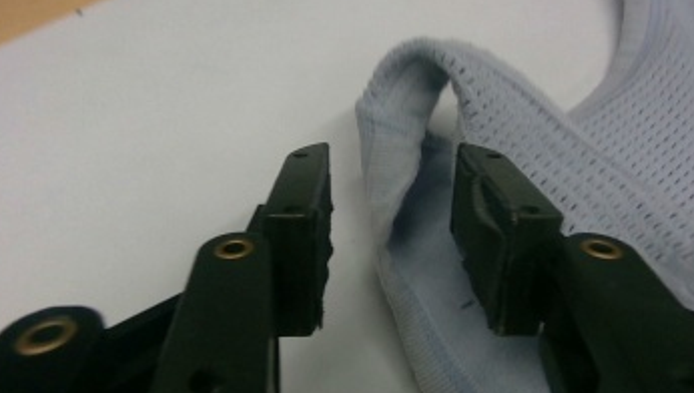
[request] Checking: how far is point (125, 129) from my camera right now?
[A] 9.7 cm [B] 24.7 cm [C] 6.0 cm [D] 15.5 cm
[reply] D
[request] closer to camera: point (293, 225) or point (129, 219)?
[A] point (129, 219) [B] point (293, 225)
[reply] B
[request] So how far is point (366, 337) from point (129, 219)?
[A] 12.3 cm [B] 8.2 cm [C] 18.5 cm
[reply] B
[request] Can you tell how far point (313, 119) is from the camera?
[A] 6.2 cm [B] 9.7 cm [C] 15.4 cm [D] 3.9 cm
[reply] C
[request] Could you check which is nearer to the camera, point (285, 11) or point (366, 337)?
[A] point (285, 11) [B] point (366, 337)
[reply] B
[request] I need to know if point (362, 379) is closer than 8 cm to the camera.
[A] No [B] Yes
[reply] A
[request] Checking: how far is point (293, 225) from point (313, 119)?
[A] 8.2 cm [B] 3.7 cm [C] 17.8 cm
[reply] A
